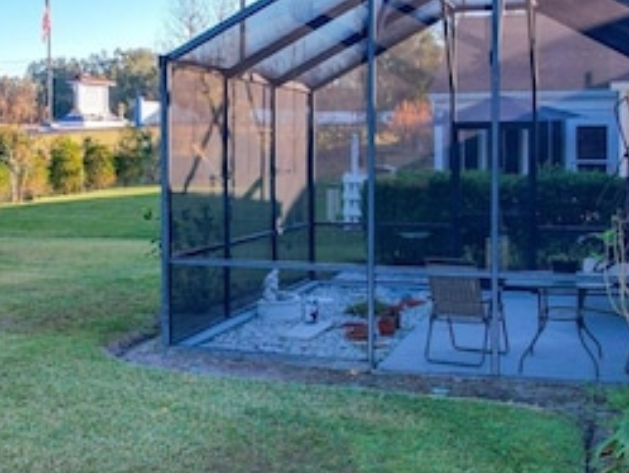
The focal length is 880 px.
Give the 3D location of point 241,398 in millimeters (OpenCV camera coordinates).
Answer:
(-495, 1042, 5812)

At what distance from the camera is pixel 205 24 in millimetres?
27582

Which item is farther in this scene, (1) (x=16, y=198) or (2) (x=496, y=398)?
(1) (x=16, y=198)

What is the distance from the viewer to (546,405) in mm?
5947

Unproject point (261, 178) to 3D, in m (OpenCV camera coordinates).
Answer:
(-0.55, -0.59, 8.88)

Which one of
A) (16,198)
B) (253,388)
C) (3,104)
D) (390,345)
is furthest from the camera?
(3,104)

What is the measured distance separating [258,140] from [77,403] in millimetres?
3915

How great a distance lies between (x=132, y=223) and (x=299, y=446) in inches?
517

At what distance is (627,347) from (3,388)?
4981mm

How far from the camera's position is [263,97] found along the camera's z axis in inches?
345

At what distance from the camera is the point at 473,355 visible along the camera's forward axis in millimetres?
7357

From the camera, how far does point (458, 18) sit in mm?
9793

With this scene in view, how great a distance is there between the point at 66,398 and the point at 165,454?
1.23m

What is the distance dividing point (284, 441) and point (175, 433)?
0.61 metres

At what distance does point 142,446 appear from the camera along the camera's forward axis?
188 inches

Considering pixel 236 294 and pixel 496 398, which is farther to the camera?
pixel 236 294

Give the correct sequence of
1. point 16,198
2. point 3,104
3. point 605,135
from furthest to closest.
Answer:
point 3,104 > point 16,198 > point 605,135

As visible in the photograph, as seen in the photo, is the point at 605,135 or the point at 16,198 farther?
the point at 16,198

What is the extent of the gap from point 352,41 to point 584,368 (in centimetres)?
361

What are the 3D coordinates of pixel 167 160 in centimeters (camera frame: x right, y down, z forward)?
(-119, -61, 700)

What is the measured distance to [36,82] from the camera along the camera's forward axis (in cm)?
5045

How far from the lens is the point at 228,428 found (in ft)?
17.0

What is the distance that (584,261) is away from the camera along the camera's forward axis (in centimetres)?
847
